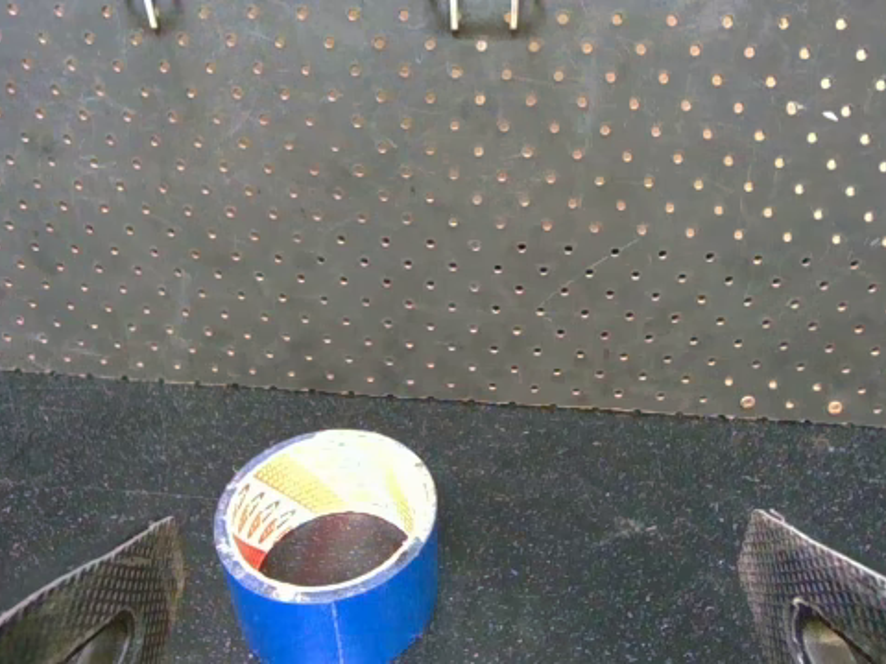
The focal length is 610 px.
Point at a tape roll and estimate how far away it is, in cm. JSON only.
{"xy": [325, 535], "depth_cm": 29.2}
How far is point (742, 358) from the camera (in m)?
0.35
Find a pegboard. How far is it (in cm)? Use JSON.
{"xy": [648, 205], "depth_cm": 31.9}
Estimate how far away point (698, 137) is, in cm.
30.1
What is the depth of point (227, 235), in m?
0.36
